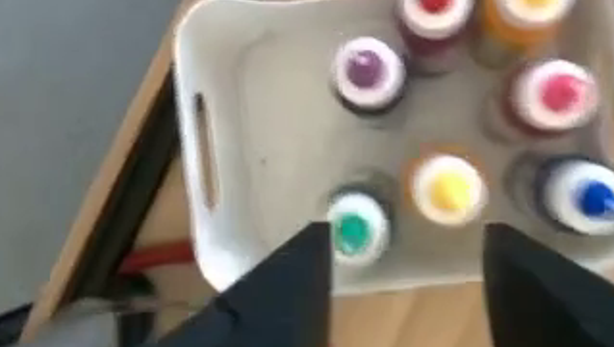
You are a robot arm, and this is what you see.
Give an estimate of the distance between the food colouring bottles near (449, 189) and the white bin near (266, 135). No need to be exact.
The distance is about 6in.
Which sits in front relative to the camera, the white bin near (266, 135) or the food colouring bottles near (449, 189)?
The food colouring bottles, it seems.
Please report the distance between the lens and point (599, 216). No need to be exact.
9in.
